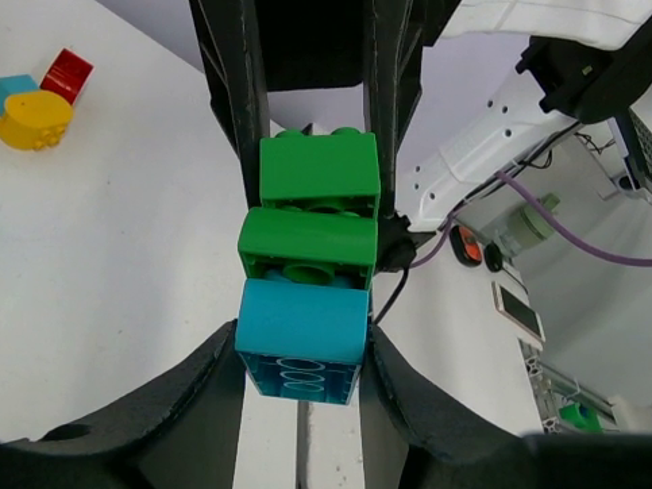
(1) Tell me the width of the green brick seen at (316, 247) in the real world. (in centimeters) Round it. Answer in a sentence.
Solution: The true width of the green brick seen at (316, 247) is 2 cm.
(2) Estimate how far from the lens the green brick seen at (316, 247) is. (in centimeters) Round it. Answer in a sentence.
Solution: Relative to the camera, the green brick seen at (316, 247) sits at a depth of 12 cm.
(3) how long is the thing, the green brick seen at (316, 247)
(in centimeters) Round it. Answer in a sentence.
Solution: The real-world length of the green brick seen at (316, 247) comes to approximately 3 cm.
